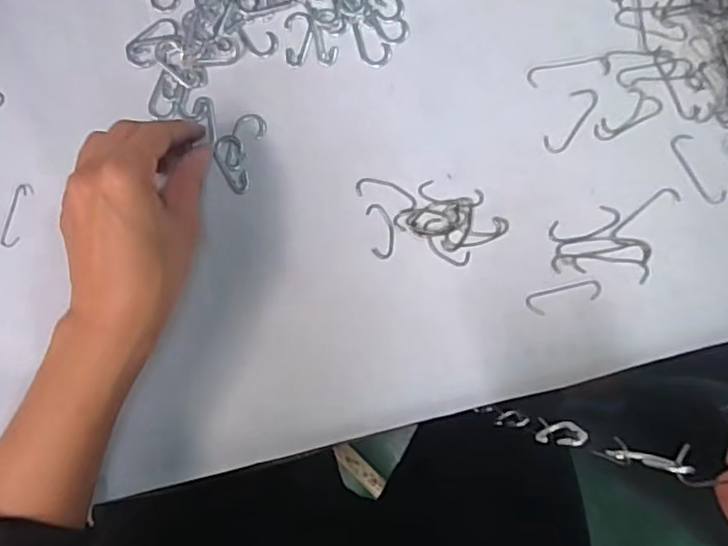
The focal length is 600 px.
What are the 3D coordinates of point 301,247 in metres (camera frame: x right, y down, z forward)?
(-0.040, -0.015, 0.358)

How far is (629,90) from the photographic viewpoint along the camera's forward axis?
386 millimetres

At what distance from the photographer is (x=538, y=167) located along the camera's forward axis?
37.7cm

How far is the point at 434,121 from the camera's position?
1.225 feet

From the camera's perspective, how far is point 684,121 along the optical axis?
38.8 cm

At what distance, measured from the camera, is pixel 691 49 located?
39.2 centimetres

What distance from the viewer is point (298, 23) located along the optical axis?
369 millimetres

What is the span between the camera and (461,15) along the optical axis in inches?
14.98

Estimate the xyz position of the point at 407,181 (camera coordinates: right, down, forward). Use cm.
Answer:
(2.2, -5.5, 36.7)

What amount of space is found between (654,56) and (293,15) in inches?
8.54

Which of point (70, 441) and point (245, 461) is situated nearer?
point (70, 441)

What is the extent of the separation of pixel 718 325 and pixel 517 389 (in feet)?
0.38

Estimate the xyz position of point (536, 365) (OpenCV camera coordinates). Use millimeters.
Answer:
(90, 50, 359)

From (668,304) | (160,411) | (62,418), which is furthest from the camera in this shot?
(668,304)

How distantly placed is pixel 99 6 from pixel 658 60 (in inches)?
13.58

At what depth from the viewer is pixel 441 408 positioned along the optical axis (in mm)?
357

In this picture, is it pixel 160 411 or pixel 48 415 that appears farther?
pixel 160 411

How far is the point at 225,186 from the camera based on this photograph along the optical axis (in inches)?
13.95

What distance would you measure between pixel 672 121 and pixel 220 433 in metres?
0.32

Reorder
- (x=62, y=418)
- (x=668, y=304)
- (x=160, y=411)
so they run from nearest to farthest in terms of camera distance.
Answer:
1. (x=62, y=418)
2. (x=160, y=411)
3. (x=668, y=304)

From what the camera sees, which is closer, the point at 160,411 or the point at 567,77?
the point at 160,411

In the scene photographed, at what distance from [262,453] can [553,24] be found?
0.31 metres

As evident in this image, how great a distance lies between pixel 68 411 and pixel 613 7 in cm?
38.4
